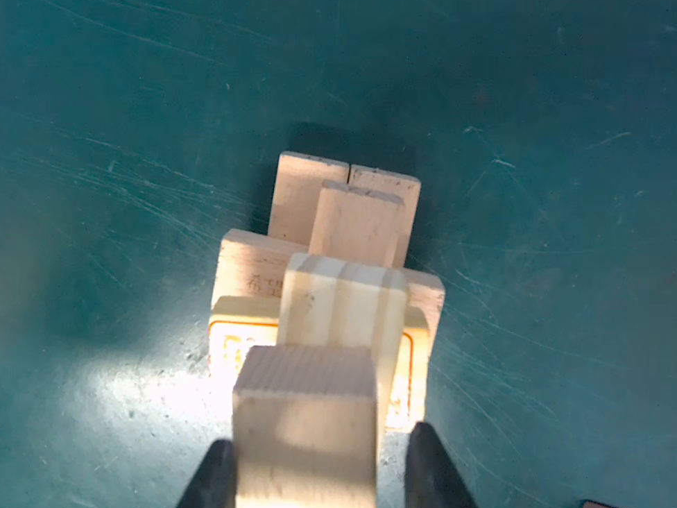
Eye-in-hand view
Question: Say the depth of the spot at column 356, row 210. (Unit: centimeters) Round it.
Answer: 16 cm

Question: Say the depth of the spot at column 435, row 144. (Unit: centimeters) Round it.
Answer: 17 cm

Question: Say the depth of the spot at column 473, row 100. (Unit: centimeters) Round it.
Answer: 17 cm

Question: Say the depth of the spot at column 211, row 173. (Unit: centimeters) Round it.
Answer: 17 cm

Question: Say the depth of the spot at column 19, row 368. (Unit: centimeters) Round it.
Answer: 20 cm

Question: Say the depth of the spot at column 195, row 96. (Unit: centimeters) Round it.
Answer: 17 cm

